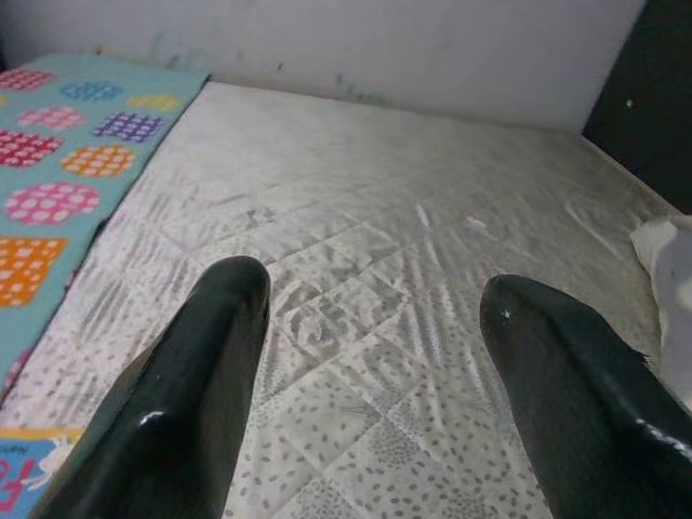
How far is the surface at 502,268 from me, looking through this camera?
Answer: 0.772 metres
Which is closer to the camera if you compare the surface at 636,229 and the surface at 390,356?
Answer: the surface at 390,356
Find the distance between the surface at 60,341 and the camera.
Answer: 0.517 metres
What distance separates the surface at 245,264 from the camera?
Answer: 0.097 metres
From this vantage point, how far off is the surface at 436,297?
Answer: 0.678 metres
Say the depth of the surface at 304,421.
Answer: 0.480 metres
